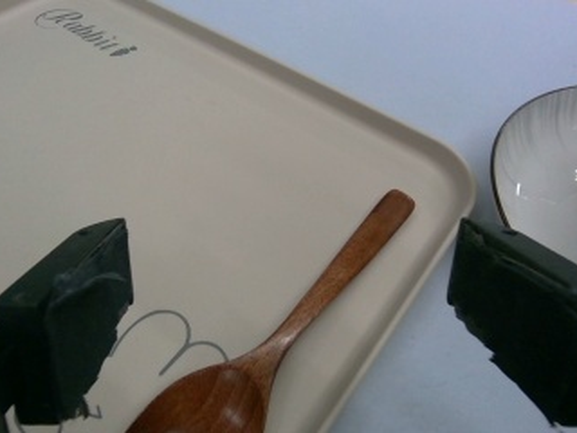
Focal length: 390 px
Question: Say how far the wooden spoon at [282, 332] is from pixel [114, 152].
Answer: roughly 14.6 centimeters

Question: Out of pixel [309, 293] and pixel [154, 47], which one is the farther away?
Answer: pixel [154, 47]

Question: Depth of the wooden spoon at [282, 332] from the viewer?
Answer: roughly 16.1 centimeters

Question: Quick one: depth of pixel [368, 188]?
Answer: roughly 21.9 centimeters

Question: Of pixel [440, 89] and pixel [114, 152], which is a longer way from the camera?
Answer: pixel [440, 89]

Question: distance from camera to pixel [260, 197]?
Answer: roughly 21.1 centimeters

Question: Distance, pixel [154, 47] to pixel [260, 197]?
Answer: roughly 16.0 centimeters

